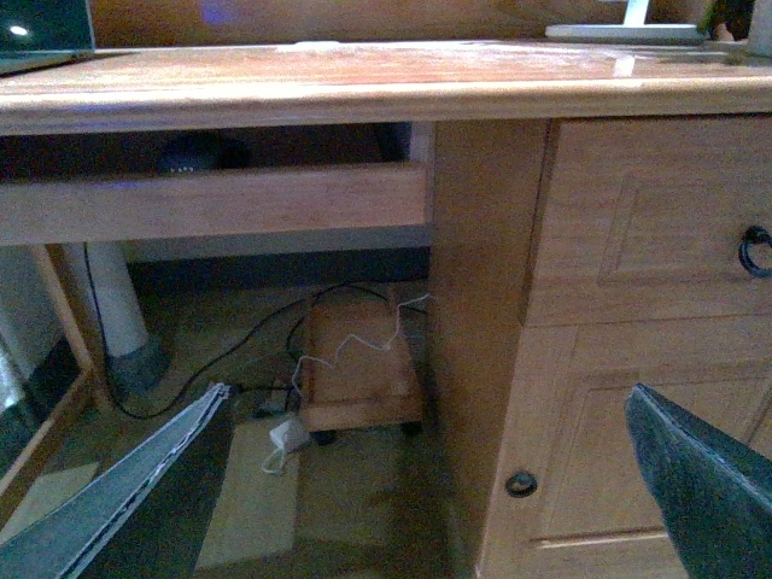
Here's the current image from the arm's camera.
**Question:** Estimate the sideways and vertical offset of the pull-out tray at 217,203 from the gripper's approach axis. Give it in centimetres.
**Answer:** 13.7 to the left; 5.2 down

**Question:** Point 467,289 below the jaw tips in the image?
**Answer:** no

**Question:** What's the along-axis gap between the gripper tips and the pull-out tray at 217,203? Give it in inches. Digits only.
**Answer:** 10.7

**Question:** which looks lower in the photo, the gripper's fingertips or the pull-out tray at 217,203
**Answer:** the gripper's fingertips

